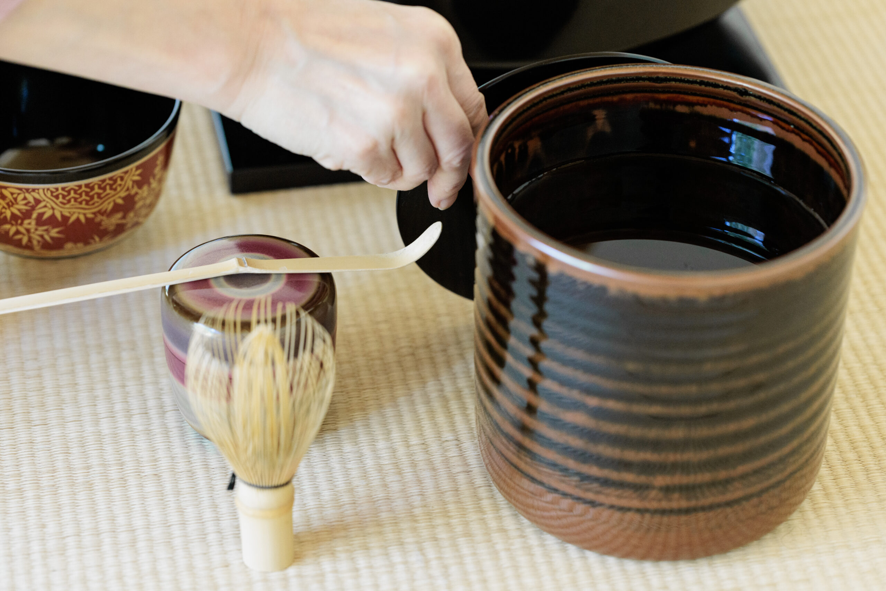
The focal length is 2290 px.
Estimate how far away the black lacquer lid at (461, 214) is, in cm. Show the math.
Opposite edges: (620, 52), (435, 281)
Real span ≈ 13.2 cm
Span in pixels = √((620 − 435)² + (281 − 52)²) = 294 px
Distance from the camera = focal length × real span / span in pixels = 2290 × 13.2 / 294 = 102.8 cm
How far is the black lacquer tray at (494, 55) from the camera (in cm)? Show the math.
Opposite edges: (215, 126), (742, 12)
Real span ≈ 27.7 cm
Span in pixels = √((742 − 215)² + (126 − 12)²) = 539 px
Distance from the camera = focal length × real span / span in pixels = 2290 × 27.7 / 539 = 117.7 cm
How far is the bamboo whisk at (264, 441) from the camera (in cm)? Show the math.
Opposite edges: (304, 310), (245, 564)
Real span ≈ 10.6 cm
Span in pixels = √((304 − 245)² + (564 − 310)²) = 261 px
Distance from the camera = focal length × real span / span in pixels = 2290 × 10.6 / 261 = 93.0 cm
